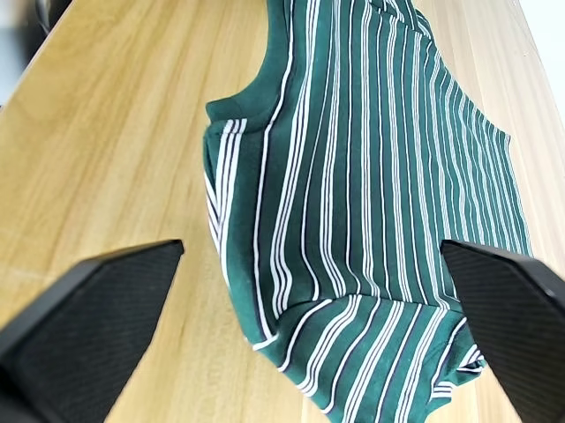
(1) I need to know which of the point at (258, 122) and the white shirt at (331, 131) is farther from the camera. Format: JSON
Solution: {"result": null}
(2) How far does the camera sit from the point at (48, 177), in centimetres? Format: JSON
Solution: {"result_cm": 11.9}
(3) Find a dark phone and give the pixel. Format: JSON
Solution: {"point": null}
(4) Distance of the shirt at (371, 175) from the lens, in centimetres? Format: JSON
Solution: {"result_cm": 23.2}
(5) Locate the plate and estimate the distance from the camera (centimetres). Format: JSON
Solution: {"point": null, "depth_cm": null}
